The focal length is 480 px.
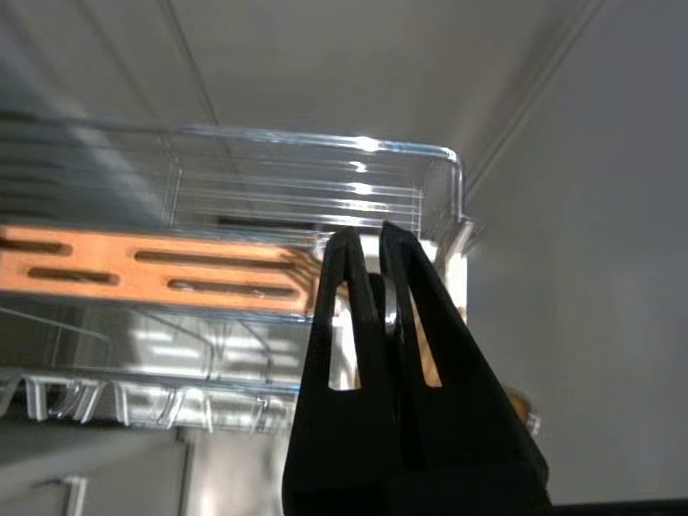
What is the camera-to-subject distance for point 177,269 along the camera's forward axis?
0.318 meters

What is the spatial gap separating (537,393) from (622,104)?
218 millimetres

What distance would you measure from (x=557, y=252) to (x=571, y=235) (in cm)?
2.1

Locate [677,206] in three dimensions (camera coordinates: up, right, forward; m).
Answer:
(0.026, 0.171, 0.250)

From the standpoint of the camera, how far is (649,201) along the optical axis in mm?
274

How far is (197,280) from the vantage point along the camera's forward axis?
324 millimetres

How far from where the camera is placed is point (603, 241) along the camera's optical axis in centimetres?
31.4

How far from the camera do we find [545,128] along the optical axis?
0.410 metres

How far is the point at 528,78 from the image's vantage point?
427mm

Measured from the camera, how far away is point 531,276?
414 mm

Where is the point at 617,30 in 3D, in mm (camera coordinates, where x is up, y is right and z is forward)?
(148, 177, 317)

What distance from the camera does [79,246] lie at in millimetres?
317

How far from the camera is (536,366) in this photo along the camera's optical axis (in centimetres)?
38.5

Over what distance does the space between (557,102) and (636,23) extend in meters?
0.097

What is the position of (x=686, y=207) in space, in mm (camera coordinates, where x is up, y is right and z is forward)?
(25, 172, 244)
